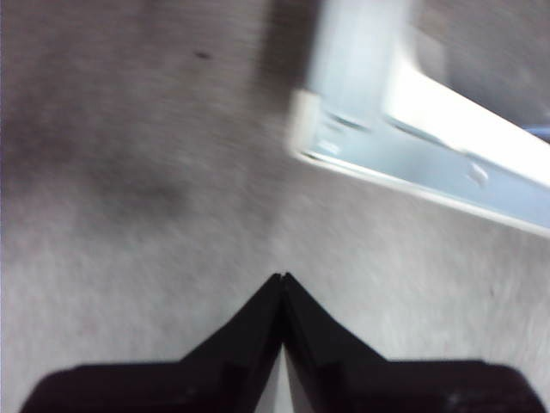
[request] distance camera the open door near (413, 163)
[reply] It's roughly 146 millimetres from the lens.
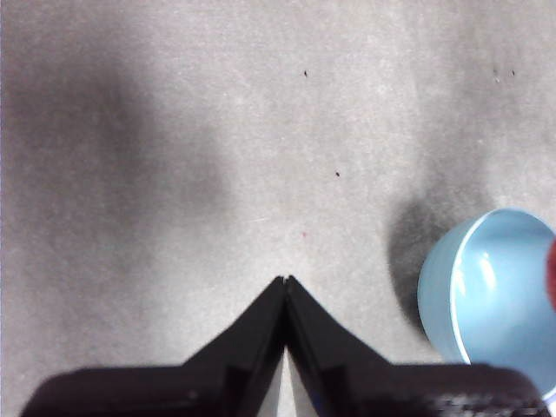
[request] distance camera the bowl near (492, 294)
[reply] It's roughly 315 millimetres from the lens.
